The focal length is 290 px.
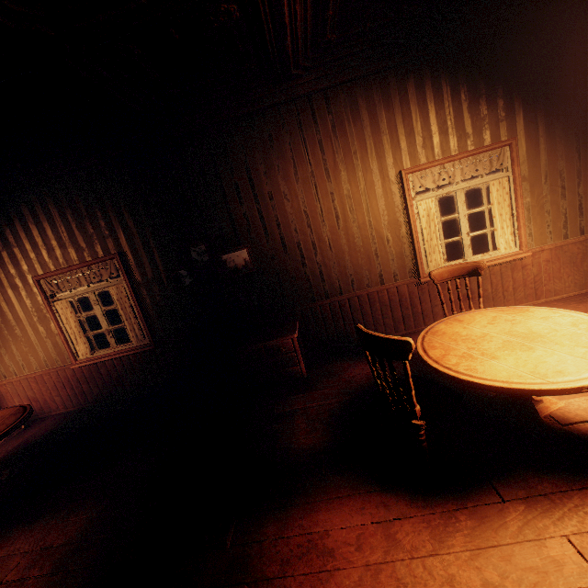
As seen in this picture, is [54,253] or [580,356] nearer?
[580,356]

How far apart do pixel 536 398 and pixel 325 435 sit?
1946 mm

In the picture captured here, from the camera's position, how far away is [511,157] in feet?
13.3

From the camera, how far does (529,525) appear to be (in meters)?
1.82

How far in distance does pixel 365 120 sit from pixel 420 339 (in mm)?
3135

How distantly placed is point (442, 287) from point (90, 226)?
5580mm

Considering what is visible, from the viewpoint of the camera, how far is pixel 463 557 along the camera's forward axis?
69.1 inches

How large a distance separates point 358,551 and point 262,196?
410cm

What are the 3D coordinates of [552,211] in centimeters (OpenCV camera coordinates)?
(375, -119, 426)

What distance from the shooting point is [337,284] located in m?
4.66

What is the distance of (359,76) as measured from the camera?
3900mm

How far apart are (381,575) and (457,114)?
16.5 feet

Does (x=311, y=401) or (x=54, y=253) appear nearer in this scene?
(x=311, y=401)

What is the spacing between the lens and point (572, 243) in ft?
14.1

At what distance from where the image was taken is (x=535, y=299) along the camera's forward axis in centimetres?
454

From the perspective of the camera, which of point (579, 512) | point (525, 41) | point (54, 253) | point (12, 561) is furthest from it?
point (54, 253)

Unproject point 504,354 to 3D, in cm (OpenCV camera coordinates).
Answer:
(158, 45, 221)

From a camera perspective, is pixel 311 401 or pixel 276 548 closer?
pixel 276 548

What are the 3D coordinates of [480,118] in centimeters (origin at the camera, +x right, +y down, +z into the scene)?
(255, -240, 402)

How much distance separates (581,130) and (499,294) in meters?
2.41

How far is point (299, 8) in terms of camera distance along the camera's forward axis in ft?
8.71

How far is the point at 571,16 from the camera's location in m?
3.70

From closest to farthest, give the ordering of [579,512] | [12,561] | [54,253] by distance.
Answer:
[579,512], [12,561], [54,253]
